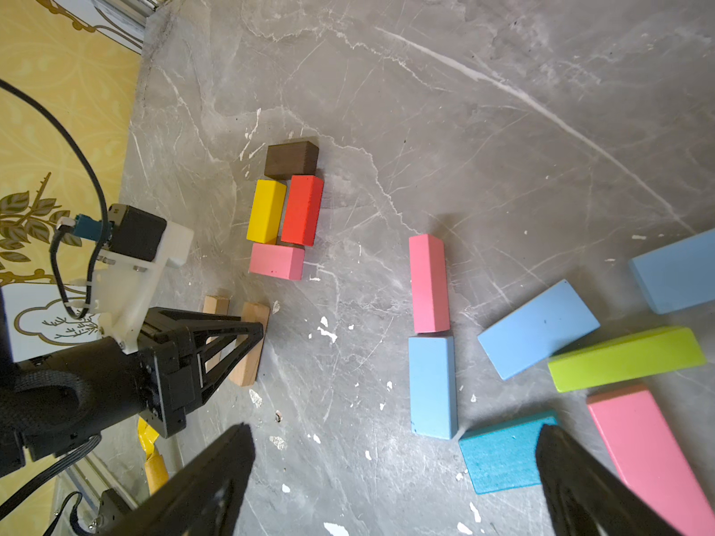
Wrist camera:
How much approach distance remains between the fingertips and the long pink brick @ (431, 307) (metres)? 0.10
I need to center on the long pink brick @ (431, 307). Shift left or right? right
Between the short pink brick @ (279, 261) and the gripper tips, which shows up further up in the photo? the short pink brick @ (279, 261)
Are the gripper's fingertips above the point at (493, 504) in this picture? yes
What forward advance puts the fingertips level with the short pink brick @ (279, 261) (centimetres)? 20
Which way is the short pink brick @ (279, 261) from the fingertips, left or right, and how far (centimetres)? 11 to the left
